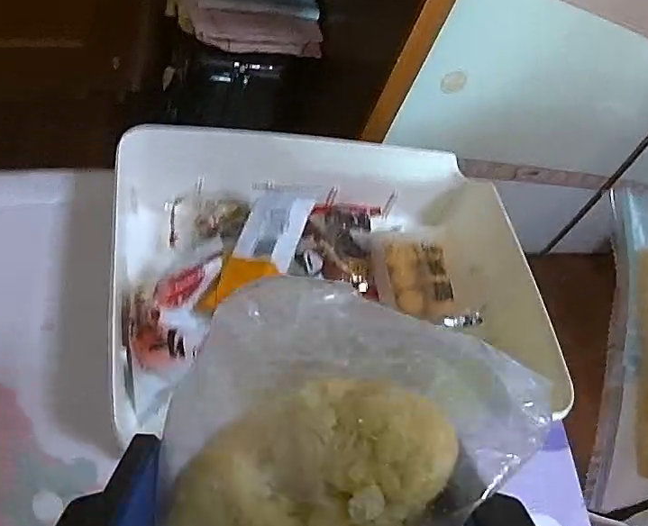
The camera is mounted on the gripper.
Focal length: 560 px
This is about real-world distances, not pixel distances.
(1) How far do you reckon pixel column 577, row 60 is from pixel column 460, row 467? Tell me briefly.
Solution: Looks like 106.3 centimeters.
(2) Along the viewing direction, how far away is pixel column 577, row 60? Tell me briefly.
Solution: Its depth is about 94.6 centimeters.
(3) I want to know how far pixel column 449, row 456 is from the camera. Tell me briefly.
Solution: I'd estimate 9.3 centimeters.
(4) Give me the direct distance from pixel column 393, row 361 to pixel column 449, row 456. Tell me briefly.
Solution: About 2.1 centimeters apart.
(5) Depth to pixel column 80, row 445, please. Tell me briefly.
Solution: It's 33.0 centimeters away.
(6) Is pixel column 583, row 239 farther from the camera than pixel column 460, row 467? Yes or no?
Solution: Yes
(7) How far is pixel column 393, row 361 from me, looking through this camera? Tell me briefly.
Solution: Its depth is about 10.4 centimeters.
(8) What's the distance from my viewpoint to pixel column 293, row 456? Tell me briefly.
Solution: 9.2 centimeters, roughly.
